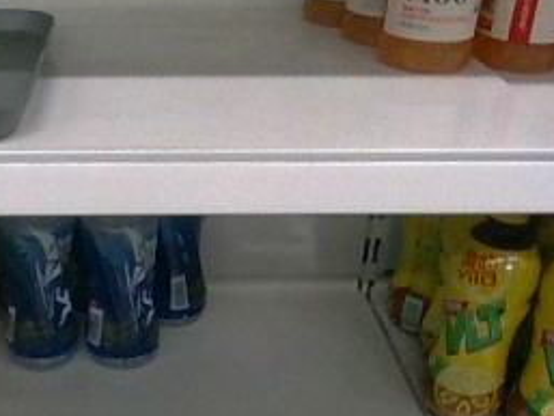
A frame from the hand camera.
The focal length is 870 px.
From where the picture was taken, the surface at 524,274 is about 69 centimetres away.
The camera's distance to the surface at 100,44 comes out to 67 centimetres.
Straight-line distance, the surface at 115,401 to the surface at 320,300: 27 centimetres.
Relative to the camera, the surface at 320,300 sits at a depth of 92 centimetres.
From where the picture was taken, the surface at 509,322 is about 71 centimetres away.
Seen from the camera, the surface at 182,111 lies at a depth of 54 centimetres.
The segment joining the surface at 524,274 and the surface at 111,401 has a length of 35 centimetres.
